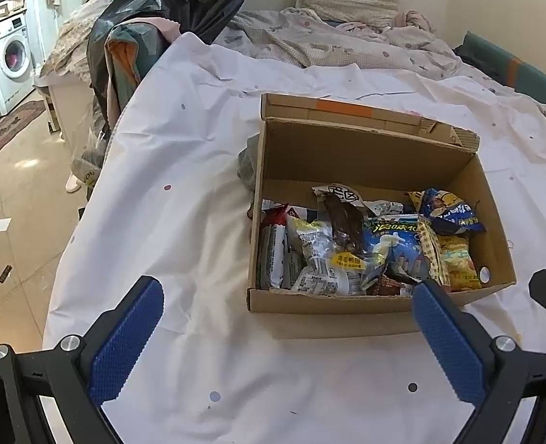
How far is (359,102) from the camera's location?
657mm

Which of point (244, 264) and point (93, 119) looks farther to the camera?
point (93, 119)

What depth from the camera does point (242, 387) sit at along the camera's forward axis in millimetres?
243

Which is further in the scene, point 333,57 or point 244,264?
point 333,57

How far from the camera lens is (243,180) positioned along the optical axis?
426 mm

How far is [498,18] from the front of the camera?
3.015 feet

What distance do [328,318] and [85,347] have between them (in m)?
0.264

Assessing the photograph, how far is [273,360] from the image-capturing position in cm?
26.5

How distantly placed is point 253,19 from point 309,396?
4.555 ft

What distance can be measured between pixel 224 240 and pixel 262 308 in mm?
114

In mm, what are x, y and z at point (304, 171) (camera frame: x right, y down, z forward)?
(39, -64, 370)

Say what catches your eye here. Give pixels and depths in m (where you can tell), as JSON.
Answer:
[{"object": "open cardboard box", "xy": [362, 157], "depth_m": 0.340}, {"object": "washing machine", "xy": [13, 56]}]

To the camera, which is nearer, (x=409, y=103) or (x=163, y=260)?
(x=163, y=260)

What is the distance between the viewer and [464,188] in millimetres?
339

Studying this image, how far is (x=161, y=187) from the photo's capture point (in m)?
0.396

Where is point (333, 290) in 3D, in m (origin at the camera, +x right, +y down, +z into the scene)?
(0.056, 0.065, 0.270)

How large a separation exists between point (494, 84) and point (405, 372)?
1.172 meters

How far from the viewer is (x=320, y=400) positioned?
240 millimetres
